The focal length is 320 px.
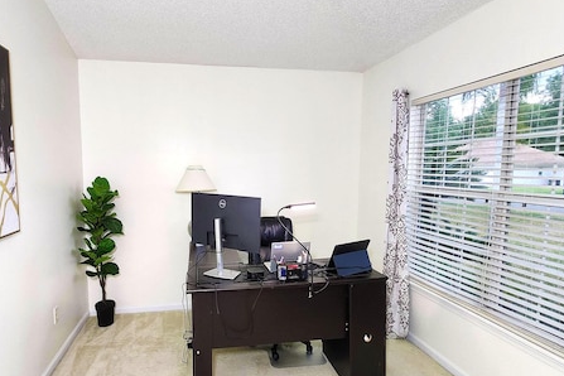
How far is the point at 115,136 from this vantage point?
10.5 ft

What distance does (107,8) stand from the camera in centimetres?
224

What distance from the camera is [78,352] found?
94.7 inches

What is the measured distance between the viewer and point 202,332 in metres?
1.96

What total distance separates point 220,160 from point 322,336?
2.10 meters

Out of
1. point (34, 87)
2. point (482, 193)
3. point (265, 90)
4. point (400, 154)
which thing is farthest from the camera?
point (265, 90)

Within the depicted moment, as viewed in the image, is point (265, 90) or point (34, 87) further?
point (265, 90)

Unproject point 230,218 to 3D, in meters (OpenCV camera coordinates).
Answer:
(-0.36, 0.22, 2.17)

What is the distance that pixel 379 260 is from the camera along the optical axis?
3.57 meters

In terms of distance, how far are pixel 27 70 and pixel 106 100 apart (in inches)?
49.7

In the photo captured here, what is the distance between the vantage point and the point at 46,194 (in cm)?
216

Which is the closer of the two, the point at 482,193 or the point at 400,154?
the point at 482,193

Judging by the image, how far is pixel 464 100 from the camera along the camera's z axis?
270 cm

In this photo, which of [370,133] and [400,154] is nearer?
[400,154]

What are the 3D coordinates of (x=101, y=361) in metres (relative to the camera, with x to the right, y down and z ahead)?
(-1.44, 1.39, 2.32)

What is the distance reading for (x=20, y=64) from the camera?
1.84 meters

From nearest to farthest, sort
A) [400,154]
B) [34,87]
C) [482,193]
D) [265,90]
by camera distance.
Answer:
[34,87]
[482,193]
[400,154]
[265,90]

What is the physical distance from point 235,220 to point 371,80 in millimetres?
2492

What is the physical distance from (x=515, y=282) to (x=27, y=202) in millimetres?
3146

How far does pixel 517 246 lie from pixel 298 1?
214 cm

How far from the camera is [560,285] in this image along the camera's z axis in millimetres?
1998

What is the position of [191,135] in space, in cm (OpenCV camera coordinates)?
(-100, -55, 344)

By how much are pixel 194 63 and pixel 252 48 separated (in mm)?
705
